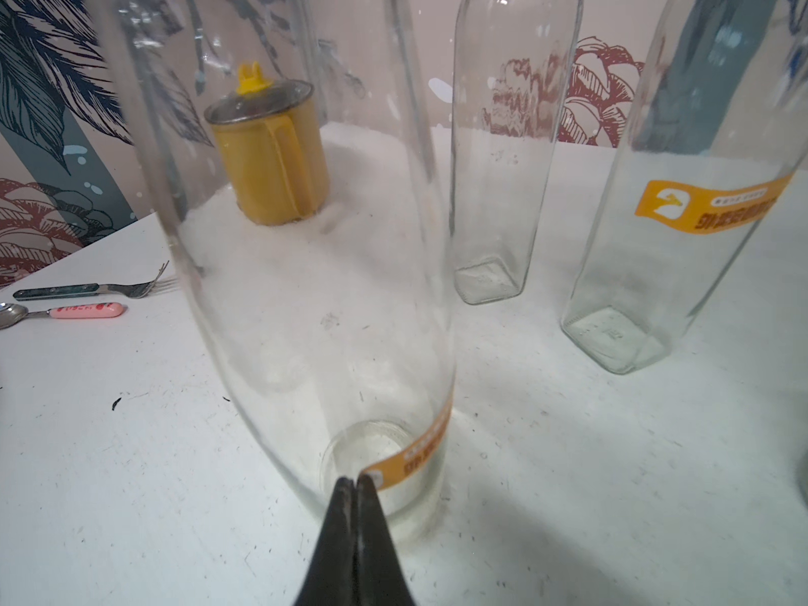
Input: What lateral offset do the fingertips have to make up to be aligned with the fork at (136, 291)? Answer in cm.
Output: left by 24.4 centimeters
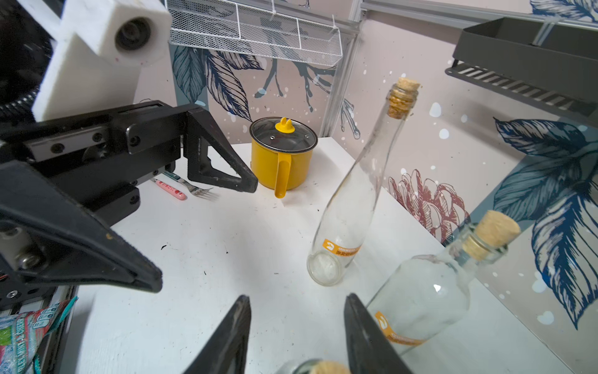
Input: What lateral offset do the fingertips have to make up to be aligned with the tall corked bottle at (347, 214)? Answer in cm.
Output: right by 6.7 centimeters
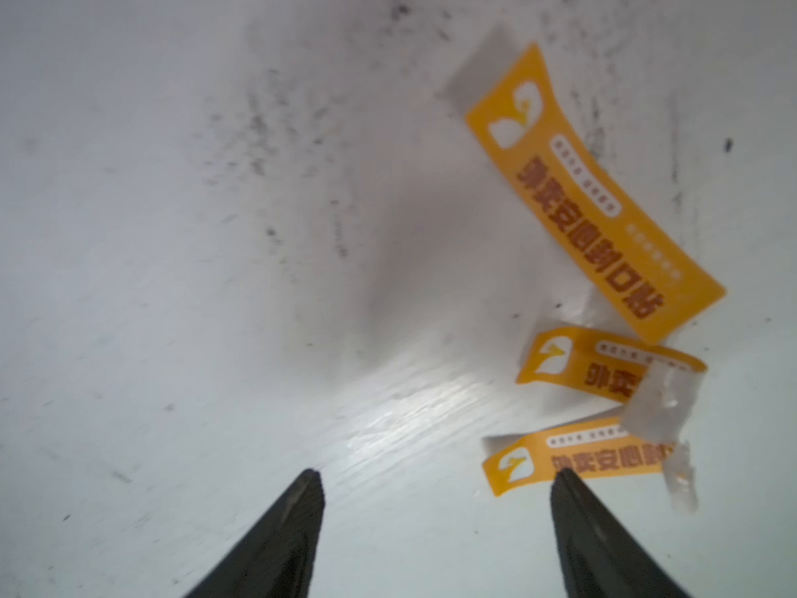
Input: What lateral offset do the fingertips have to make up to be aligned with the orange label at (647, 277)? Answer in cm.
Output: right by 5.2 centimeters
